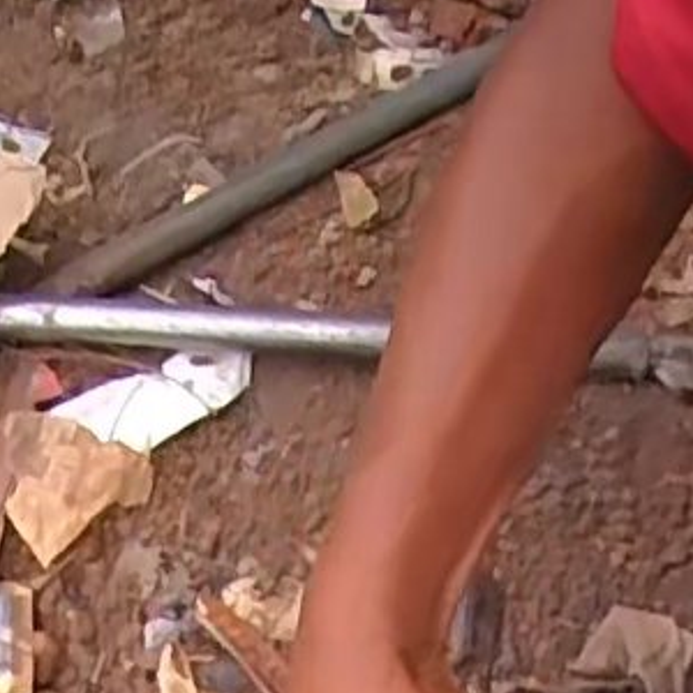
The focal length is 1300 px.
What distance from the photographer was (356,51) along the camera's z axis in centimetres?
87.4

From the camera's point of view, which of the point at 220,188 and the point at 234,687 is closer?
the point at 234,687

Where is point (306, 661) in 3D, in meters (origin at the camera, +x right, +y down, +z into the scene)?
(-0.011, 0.081, 0.341)

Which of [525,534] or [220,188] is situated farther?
[220,188]

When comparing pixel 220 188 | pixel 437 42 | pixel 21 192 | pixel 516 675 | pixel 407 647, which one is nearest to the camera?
pixel 407 647

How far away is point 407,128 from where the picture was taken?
822 millimetres

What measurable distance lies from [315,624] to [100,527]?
1.074 ft

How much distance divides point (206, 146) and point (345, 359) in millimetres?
206

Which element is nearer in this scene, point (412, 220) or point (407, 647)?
point (407, 647)

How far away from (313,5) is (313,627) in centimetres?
63.8

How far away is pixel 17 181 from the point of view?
0.708 m

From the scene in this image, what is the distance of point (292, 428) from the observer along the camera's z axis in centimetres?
68.5

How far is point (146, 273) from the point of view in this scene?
0.733m

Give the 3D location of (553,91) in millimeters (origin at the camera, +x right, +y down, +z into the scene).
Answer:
(59, -73, 372)

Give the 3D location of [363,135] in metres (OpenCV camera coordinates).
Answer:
(0.011, -0.134, 0.820)

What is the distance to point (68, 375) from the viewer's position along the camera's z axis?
2.339 ft

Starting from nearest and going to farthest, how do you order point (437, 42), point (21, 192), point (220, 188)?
point (21, 192) < point (220, 188) < point (437, 42)

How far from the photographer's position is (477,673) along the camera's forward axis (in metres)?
0.590

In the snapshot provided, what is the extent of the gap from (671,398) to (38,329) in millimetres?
335

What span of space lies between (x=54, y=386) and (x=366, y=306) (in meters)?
0.179

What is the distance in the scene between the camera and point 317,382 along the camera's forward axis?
0.703 metres

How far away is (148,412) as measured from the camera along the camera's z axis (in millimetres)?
692

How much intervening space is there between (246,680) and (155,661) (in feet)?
0.154
